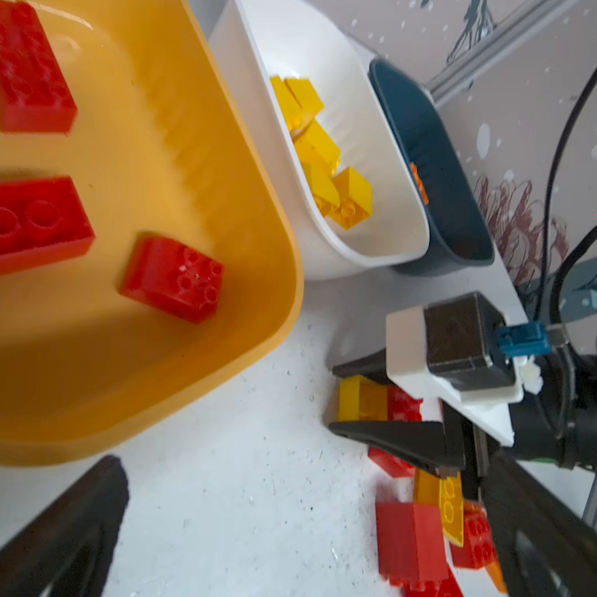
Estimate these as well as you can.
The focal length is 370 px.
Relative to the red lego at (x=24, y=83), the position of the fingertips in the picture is lower.
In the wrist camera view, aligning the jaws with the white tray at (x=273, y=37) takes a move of 27 millimeters left and 105 millimeters up.
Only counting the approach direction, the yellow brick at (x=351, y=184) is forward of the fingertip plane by 266 millimeters.
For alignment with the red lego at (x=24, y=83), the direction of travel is left.
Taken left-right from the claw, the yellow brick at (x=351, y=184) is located 44 millimeters right.
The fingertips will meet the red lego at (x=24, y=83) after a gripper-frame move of 134 millimeters left, 78 millimeters up and 133 millimeters forward.
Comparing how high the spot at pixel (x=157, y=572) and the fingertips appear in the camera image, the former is lower.
